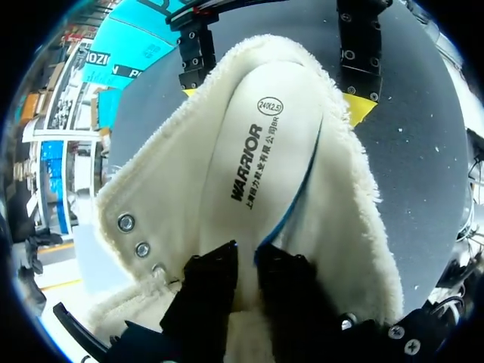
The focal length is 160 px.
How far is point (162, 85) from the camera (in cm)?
19.0
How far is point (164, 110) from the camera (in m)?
0.185
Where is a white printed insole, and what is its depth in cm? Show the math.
Location: (259, 166)
Opposite edges: (209, 166), (298, 195)
Apparent size = √((298 - 209)² + (195 - 166)²) = 94 px
Physical size ≈ 5.5 cm
Depth = focal length × physical size / apparent size = 160 × 5.5 / 94 = 9.4 cm
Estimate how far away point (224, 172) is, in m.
0.095
